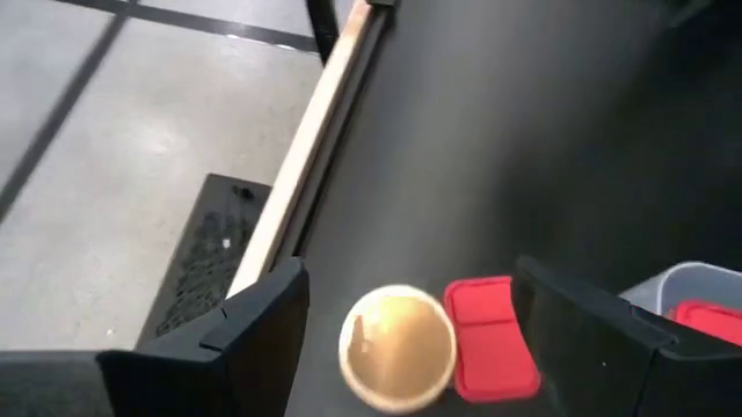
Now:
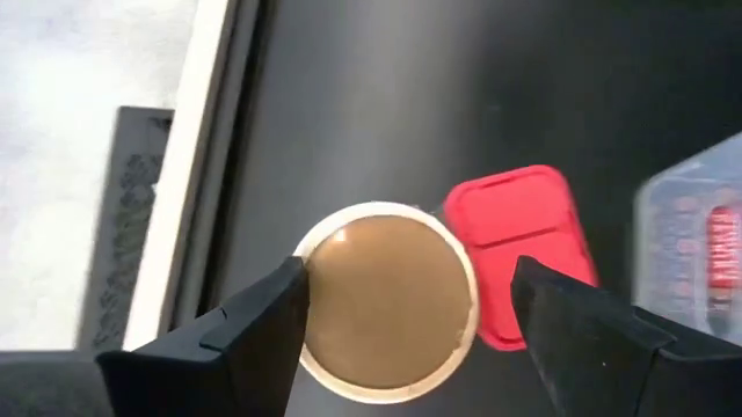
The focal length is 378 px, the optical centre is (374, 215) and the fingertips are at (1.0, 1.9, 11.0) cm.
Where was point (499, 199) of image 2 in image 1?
[480, 295]
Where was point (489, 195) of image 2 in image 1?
[474, 291]
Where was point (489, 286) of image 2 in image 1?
[465, 351]
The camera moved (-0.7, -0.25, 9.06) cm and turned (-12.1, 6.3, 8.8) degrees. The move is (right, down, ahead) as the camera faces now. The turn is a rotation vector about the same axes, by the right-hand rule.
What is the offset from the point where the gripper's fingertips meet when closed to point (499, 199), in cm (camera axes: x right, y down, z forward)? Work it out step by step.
In image 1: (480, 295)
Lens distortion: small
With the camera's turn undone = (480, 295) rotated by (12.1, -6.3, -8.8) degrees = (439, 200)
Disparity in x = 439 - 499 = -60 px
Pixels from centre = 439 - 374 = 65 px
Depth = (focal length · move right - pixels from centre · move ahead) / disparity = (378 · (-0.7) - 65 · 9.06) / (-60) = (-264.6 - 588.9) / (-60) = -853.5 / (-60) = 14.2 cm
Right of the camera = (x - centre x) · depth / focal length = (499 - 374) · 14.2 / 378 = 4.7 cm
Down from the camera = (y - centre y) · depth / focal length = (199 - 215) · 14.2 / 378 = -0.6 cm
Offset = (right, down, depth) - fingertips = (4.7, -0.6, 14.2) - (1.0, 1.9, 11.0) = (3.7, -2.5, 3.2) cm
Between the fingers? no
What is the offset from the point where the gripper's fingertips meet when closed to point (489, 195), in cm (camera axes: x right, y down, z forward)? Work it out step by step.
In image 1: (474, 291)
Lens distortion: small
With the camera's turn undone = (474, 291) rotated by (12.1, -6.3, -8.8) degrees = (433, 197)
Disparity in x = 433 - 489 = -56 px
Pixels from centre = 433 - 374 = 59 px
Depth = (focal length · move right - pixels from centre · move ahead) / disparity = (378 · (-0.7) - 59 · 9.06) / (-56) = (-264.6 - 534.54) / (-56) = -799.14 / (-56) = 14.3 cm
Right of the camera = (x - centre x) · depth / focal length = (489 - 374) · 14.3 / 378 = 4.4 cm
Down from the camera = (y - centre y) · depth / focal length = (195 - 215) · 14.3 / 378 = -0.8 cm
Offset = (right, down, depth) - fingertips = (4.4, -0.8, 14.3) - (1.0, 1.9, 11.0) = (3.4, -2.7, 3.3) cm
Between the fingers? no
